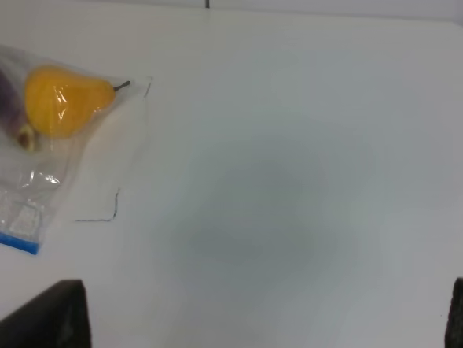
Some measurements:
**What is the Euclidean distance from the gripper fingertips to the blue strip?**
385 mm

